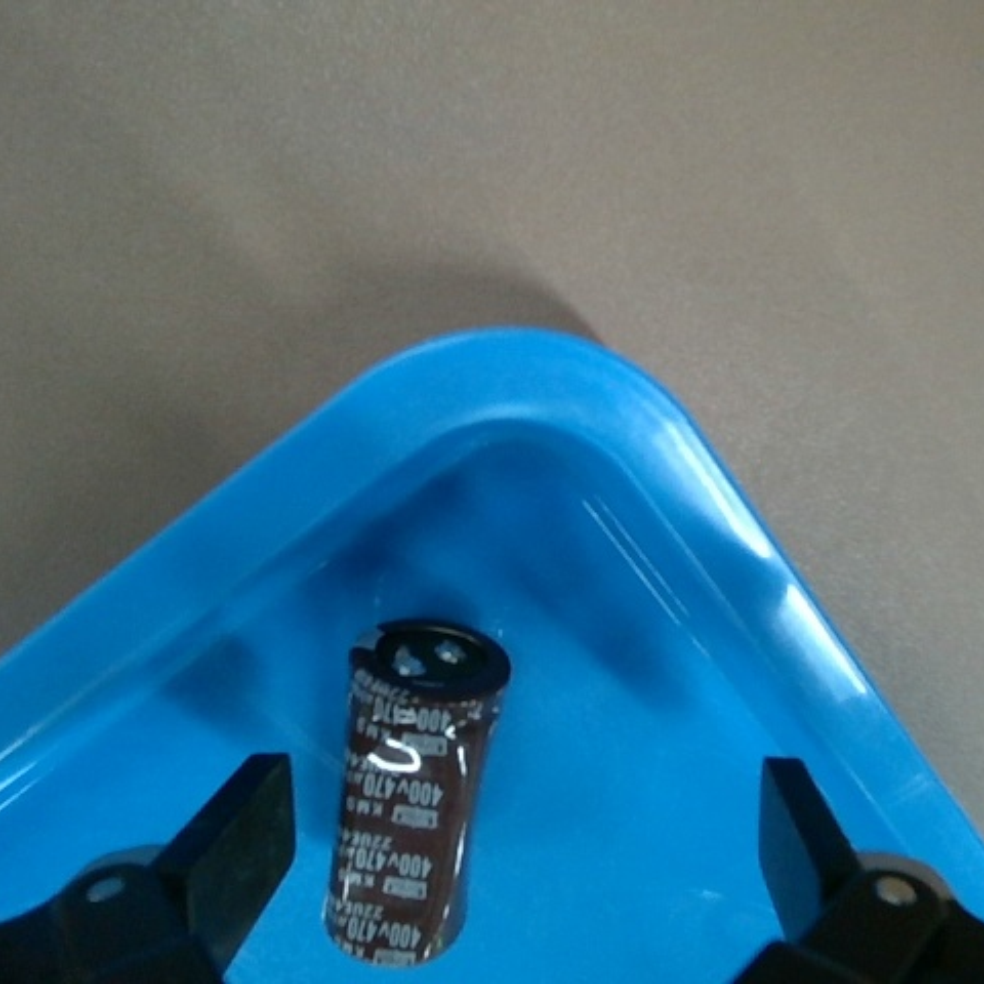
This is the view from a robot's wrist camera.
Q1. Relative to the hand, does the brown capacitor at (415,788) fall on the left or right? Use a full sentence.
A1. Relative to my fingers, the brown capacitor at (415,788) is on my left.

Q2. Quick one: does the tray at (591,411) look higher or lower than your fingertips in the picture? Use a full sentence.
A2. In the picture, the tray at (591,411) appears higher than the fingertips.

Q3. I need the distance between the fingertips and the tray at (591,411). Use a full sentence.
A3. The separation between the fingertips and the tray at (591,411) measures 3.5 in.

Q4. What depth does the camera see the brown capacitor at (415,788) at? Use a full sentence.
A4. By my estimate, the brown capacitor at (415,788) is 5.6 in from the camera.

